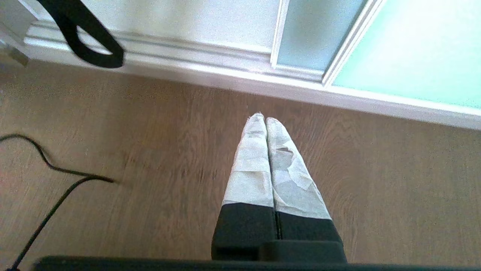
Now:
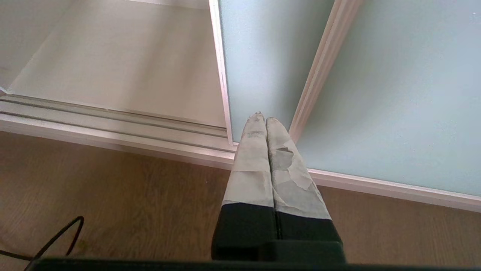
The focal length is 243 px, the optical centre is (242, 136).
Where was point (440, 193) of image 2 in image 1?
[460, 122]
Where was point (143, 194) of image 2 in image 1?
[184, 127]
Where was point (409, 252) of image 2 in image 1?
[426, 174]
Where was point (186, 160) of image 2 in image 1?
[222, 96]
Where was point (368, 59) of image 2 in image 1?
out of view
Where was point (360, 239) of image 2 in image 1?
[384, 164]
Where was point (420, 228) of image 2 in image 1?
[438, 154]
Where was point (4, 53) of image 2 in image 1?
out of view
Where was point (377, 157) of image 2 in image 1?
[409, 85]
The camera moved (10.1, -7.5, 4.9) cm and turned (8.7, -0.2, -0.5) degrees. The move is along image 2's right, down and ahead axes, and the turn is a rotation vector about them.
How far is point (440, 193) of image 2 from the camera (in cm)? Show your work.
In image 1: (460, 122)
Lens distortion: small
With the camera's turn undone = (460, 122) rotated by (-8.7, 0.2, 0.5) degrees = (462, 161)
Disparity in y = 161 − 193 = -32 px
Pixels from centre = 161 − 136 = 25 px
Depth = (focal length × move down − pixels from centre × move ahead) ÷ disparity = (243 × (-7.5) − 25 × 4.9) ÷ (-32) = (-1822.5 − 122.5) ÷ (-32) = -1945 ÷ (-32) = 60.8 cm
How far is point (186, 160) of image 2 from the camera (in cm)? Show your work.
In image 1: (222, 96)
Lens distortion: small
With the camera's turn undone = (222, 96) rotated by (-8.7, 0.2, 0.5) degrees = (223, 133)
Disparity in x = 223 − 186 = 37 px
Pixels from centre = 223 − 242 = -19 px
Depth = (focal length × move right − pixels from centre × move ahead) ÷ disparity = (243 × 10.1 − (-19) × 4.9) ÷ 37 = (2454.3 − (-93.1)) ÷ 37 = 2547.4 ÷ 37 = 68.8 cm
